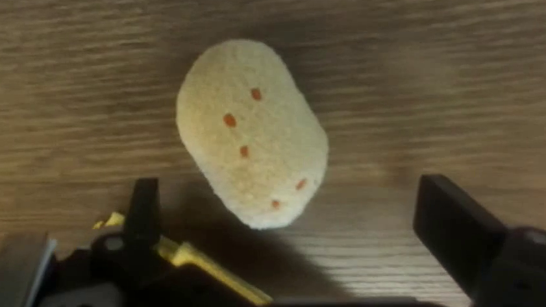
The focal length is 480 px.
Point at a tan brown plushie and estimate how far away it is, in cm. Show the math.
Location: (253, 136)
Endpoints: (203, 53), (299, 213)
Span in the image = √((299 − 203)² + (213 − 53)²) = 187 px
Actual span ≈ 5.9 cm
Depth = focal length × actual span ÷ span in the image = 480 × 5.9 ÷ 187 = 15.1 cm
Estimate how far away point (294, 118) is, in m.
0.143
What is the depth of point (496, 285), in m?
0.092
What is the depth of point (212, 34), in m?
0.154
